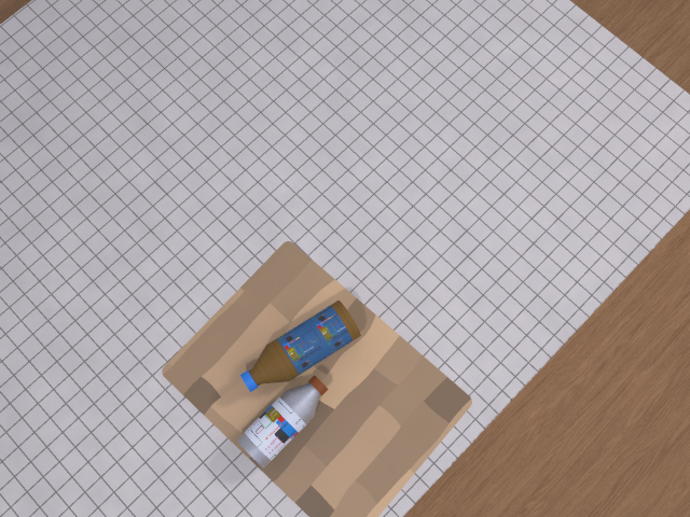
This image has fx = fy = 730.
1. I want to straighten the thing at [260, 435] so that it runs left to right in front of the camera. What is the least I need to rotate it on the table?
around 45 degrees
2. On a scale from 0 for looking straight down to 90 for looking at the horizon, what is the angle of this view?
around 17 degrees
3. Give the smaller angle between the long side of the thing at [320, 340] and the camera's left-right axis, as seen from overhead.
around 33 degrees
